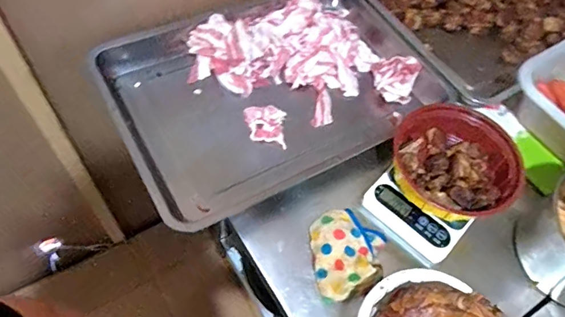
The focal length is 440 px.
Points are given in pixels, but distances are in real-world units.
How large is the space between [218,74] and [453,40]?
1.438 feet

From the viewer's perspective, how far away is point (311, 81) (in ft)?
2.34

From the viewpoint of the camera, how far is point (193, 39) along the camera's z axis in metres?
0.71

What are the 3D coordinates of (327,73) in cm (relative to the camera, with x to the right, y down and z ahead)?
(7.4, -13.9, 72.2)

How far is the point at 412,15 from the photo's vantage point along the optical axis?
815 mm

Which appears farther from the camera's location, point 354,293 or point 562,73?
point 562,73

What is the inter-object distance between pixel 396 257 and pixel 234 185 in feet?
0.80

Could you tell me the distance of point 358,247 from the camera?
1.824ft

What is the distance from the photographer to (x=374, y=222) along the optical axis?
2.011ft

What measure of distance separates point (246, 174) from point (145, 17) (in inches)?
11.70

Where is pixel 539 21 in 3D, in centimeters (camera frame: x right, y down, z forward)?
(47.7, -25.4, 81.6)

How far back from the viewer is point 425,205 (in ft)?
1.92

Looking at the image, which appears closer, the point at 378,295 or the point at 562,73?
the point at 378,295

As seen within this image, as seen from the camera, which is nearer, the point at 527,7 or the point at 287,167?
the point at 287,167

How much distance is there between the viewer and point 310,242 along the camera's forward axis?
22.60 inches

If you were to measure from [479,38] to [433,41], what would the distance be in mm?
92

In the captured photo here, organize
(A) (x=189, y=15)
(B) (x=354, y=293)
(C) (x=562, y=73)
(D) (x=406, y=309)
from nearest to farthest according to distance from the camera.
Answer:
(D) (x=406, y=309) < (B) (x=354, y=293) < (A) (x=189, y=15) < (C) (x=562, y=73)

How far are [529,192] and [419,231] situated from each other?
0.535 feet

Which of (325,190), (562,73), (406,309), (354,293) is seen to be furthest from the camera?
(562,73)

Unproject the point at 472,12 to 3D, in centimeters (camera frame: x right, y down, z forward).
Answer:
(35.9, -27.5, 82.9)

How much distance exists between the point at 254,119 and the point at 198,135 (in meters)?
0.09

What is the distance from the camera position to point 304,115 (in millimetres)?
689

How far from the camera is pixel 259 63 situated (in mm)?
716
